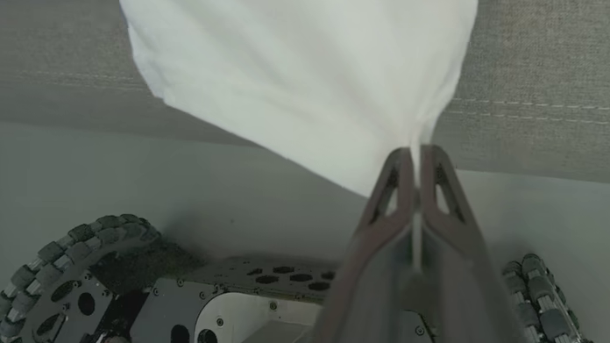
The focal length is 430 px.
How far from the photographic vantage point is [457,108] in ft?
0.596

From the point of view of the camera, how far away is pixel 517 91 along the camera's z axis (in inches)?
6.57

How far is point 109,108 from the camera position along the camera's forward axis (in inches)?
10.53

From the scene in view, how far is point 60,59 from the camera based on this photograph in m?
0.269

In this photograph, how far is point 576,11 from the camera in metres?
0.146

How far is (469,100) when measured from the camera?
17.8cm

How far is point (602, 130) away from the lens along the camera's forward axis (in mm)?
157

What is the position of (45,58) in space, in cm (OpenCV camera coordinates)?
(-14.7, -6.6, 27.4)

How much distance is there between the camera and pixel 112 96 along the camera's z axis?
263 mm

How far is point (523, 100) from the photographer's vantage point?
0.167 meters

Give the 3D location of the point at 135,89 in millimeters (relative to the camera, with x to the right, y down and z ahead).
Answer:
(-90, -45, 254)
